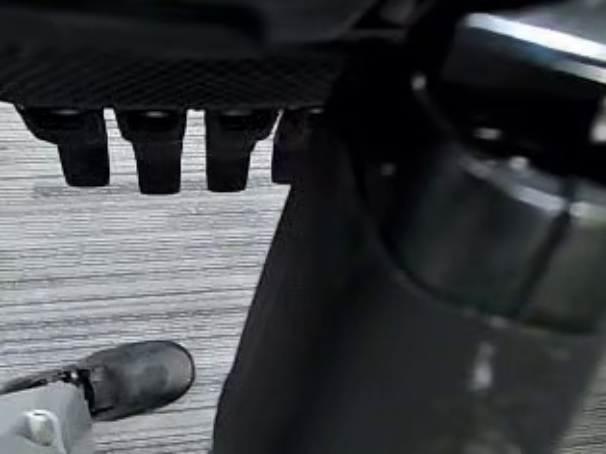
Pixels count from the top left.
Prompt: What distance is the spot at x=297, y=189 from the camera at, in meters? No need to be exact.
Response: ~0.06 m

Prompt: Check whether the spot at x=99, y=264 lies at a greater depth than the spot at x=304, y=152.
Response: Yes

Prompt: Estimate the camera's range to the spot at x=168, y=18. Answer in meters. No need to be exact.
Response: ~0.05 m

Prompt: What depth does the camera see the spot at x=177, y=302 at, in meters? No need to be exact.
Response: ~0.59 m

Prompt: Which is the more distant of the spot at x=218, y=239 and the spot at x=358, y=270?
Response: The spot at x=218, y=239

Prompt: Not the pixel distance, the real one: how far is the spot at x=177, y=302 from the spot at x=297, y=189, in meters? No need to be exact.
Response: ~0.55 m

